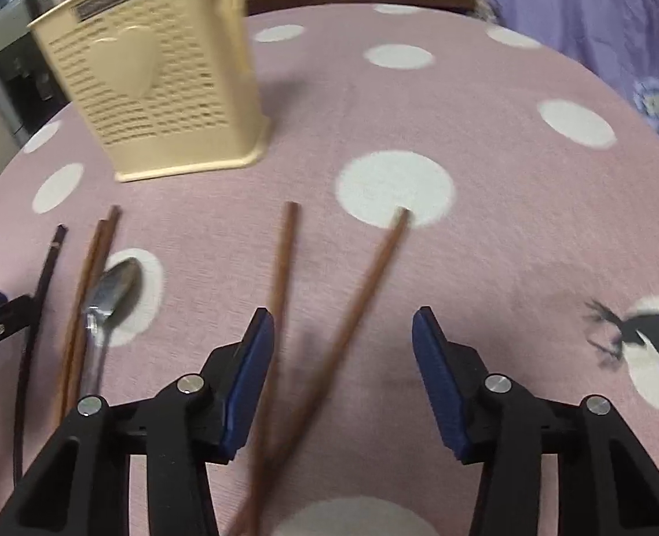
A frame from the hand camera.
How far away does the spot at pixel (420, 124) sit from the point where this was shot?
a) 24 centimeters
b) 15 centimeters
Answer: a
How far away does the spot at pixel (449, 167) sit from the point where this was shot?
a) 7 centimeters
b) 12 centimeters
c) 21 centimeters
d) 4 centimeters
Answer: c
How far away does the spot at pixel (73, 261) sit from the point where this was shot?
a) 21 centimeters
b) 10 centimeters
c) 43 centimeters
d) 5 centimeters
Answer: a
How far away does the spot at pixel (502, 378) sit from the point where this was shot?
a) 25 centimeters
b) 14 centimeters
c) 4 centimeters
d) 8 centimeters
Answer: d
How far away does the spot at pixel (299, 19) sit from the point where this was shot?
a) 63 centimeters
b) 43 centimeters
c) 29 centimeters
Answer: b
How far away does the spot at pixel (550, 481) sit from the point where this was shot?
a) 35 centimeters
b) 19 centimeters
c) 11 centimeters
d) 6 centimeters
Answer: c
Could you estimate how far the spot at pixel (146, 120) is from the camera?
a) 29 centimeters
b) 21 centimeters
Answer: b
